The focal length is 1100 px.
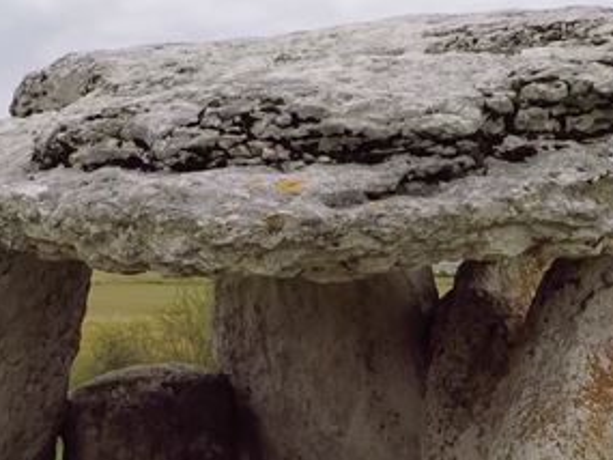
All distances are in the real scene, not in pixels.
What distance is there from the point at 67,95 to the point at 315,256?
2.70 meters

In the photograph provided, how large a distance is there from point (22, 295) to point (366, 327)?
1849 millimetres

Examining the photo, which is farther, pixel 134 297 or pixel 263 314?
pixel 134 297

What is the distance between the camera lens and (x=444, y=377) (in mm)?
5437

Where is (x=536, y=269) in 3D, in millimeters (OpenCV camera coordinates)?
(1208, 209, 5909)

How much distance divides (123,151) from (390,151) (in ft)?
3.15

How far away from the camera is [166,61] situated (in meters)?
5.36

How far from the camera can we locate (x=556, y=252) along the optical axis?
12.6 feet

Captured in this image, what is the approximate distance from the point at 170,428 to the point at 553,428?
8.96 ft

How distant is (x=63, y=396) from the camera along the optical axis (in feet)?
19.6

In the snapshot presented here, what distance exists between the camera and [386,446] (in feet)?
19.4

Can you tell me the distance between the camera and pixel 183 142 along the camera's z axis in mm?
3761

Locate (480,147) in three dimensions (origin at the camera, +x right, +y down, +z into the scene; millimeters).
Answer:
(593, -283, 3819)

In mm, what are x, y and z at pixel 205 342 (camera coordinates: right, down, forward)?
(-1399, 1562, 15229)

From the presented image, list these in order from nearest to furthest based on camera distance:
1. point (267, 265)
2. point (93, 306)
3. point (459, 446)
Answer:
1. point (267, 265)
2. point (459, 446)
3. point (93, 306)

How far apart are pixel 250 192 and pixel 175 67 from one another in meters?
1.84

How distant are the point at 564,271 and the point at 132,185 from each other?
2.02 m

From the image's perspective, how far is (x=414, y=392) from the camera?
19.3 ft

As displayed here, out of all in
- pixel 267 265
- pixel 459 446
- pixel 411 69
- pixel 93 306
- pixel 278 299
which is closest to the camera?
pixel 267 265

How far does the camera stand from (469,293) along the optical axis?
558cm

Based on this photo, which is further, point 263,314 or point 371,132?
point 263,314

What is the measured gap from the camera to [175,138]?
12.4 feet

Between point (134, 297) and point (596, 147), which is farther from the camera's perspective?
point (134, 297)
